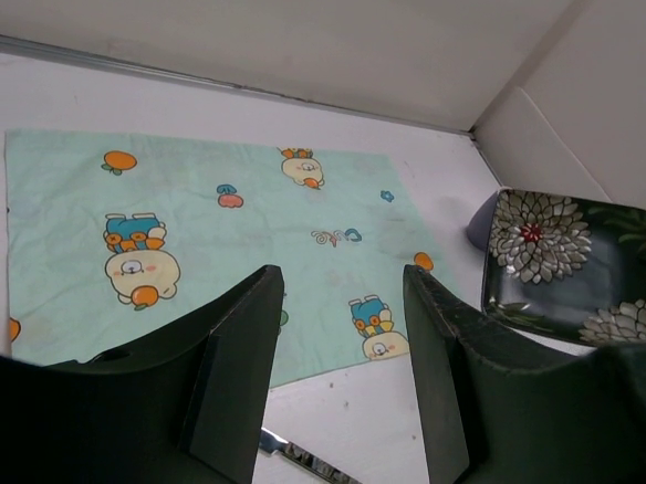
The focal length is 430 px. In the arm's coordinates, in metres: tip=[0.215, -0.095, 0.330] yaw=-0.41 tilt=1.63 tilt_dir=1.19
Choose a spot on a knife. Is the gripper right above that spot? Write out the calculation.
Knife: pixel (271, 442)
Where the gripper would land: (173, 476)
Offset right in the picture: about 0.083 m
Offset up in the picture: about 0.038 m
Picture right, in the arm's axes = (cos(yaw), sin(yaw)) = (cos(-0.41), sin(-0.41)) = (0.917, -0.399)
Picture up, in the arm's axes = (-sin(yaw), cos(yaw)) = (0.399, 0.917)
Move = offset right * picture right + offset up * picture up = 0.083 * (0.917, -0.399) + 0.038 * (0.399, 0.917) = (0.091, 0.002) m
New position = tip + move = (0.215, -0.095) + (0.091, 0.002) = (0.306, -0.093) m
Distance to move = sqrt(0.091^2 + 0.002^2) = 0.091 m
Lined up (within 0.02 m)? 0.091 >= 0.02, so no
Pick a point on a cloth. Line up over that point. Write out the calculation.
Cloth: pixel (134, 229)
Where the gripper would land: (173, 476)
Offset right in the picture: about -0.107 m
Offset up in the picture: about 0.231 m
Picture right, in the arm's axes = (cos(yaw), sin(yaw)) = (cos(-0.41), sin(-0.41)) = (0.917, -0.399)
Picture up, in the arm's axes = (-sin(yaw), cos(yaw)) = (0.399, 0.917)
Move = offset right * picture right + offset up * picture up = -0.107 * (0.917, -0.399) + 0.231 * (0.399, 0.917) = (-0.006, 0.255) m
New position = tip + move = (0.215, -0.095) + (-0.006, 0.255) = (0.209, 0.160) m
Distance to move = sqrt((-0.006)^2 + 0.255^2) = 0.255 m
Lined up before the move (within 0.02 m)? 0.255 >= 0.02, so no
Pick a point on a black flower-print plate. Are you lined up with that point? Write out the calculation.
Black flower-print plate: pixel (566, 279)
Where the gripper would land: (173, 476)
Offset right in the picture: about 0.358 m
Offset up in the picture: about 0.207 m
Picture right, in the arm's axes = (cos(yaw), sin(yaw)) = (cos(-0.41), sin(-0.41)) = (0.917, -0.399)
Picture up, in the arm's axes = (-sin(yaw), cos(yaw)) = (0.399, 0.917)
Move = offset right * picture right + offset up * picture up = 0.358 * (0.917, -0.399) + 0.207 * (0.399, 0.917) = (0.411, 0.047) m
New position = tip + move = (0.215, -0.095) + (0.411, 0.047) = (0.626, -0.048) m
Distance to move = sqrt(0.411^2 + 0.047^2) = 0.414 m
Lined up (within 0.02 m)? 0.414 >= 0.02, so no
